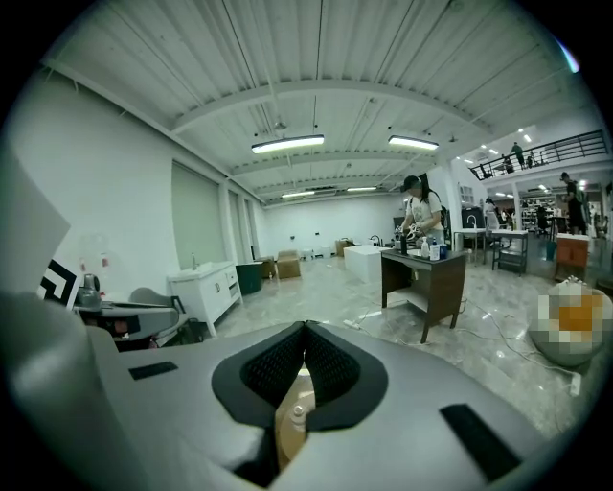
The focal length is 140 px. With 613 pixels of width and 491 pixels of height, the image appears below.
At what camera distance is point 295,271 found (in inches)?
146.23

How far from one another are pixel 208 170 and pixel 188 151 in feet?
2.035

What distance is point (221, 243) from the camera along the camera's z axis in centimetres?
301.0

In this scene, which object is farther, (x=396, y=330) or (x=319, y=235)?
(x=319, y=235)

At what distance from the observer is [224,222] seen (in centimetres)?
305.1

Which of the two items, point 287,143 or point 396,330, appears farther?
point 287,143

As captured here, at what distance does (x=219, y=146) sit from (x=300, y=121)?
1.496 m

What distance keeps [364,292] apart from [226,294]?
216.7 centimetres

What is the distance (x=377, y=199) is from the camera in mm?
4930

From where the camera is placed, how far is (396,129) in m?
2.107

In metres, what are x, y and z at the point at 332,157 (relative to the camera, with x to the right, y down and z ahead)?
(0.619, -2.103, 3.033)

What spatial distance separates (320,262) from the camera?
514.3cm

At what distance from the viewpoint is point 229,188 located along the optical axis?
327.6 cm

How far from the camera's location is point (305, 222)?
5.086 m

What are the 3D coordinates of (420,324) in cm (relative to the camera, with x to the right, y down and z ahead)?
(119.8, 80.4, 117.0)

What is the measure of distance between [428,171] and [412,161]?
1.089 metres

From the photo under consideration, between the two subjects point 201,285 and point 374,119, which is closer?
point 201,285

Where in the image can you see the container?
[299, 410]
